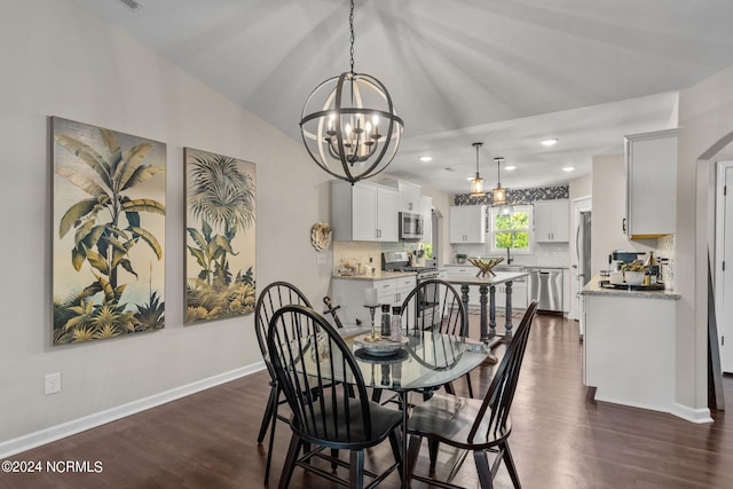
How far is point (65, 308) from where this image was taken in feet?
9.15

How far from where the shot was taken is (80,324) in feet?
9.43

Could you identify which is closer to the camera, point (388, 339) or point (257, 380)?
point (388, 339)

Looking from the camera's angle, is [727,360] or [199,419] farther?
[727,360]

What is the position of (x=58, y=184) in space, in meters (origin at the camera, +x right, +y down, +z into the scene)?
(-2.09, -0.40, 2.75)

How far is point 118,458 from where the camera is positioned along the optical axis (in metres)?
2.53

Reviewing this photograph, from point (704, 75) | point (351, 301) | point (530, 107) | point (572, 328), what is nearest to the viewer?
point (704, 75)

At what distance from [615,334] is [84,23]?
476cm

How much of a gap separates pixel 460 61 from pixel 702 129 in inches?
72.7

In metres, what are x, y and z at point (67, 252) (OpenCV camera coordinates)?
(-2.06, 0.06, 2.79)

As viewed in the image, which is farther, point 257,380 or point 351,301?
point 351,301

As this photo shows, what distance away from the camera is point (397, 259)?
268 inches

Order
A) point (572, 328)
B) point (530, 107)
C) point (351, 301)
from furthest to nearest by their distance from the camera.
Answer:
point (572, 328)
point (351, 301)
point (530, 107)

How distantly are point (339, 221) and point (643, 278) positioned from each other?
3343mm

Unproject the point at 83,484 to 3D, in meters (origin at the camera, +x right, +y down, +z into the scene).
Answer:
(-1.58, 1.34, 2.26)

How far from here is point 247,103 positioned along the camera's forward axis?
4.05 metres

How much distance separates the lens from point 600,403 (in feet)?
10.8

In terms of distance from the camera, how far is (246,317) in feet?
13.7

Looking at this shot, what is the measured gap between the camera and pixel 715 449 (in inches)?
101

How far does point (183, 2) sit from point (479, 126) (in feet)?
9.25

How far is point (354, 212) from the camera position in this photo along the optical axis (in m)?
5.25

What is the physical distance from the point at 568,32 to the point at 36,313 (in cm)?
402

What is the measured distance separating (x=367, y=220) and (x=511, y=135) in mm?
2101
